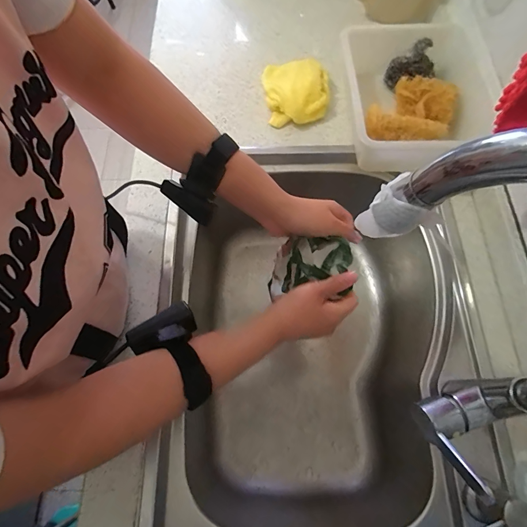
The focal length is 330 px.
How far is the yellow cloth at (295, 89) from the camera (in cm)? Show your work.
Edge pixels: (300, 59), (300, 126)
True size ≈ 11.4 cm
Size in pixels = 126 − 59 = 67 px
Depth = focal length × true size / size in pixels = 330 × 11.4 / 67 = 56.1 cm
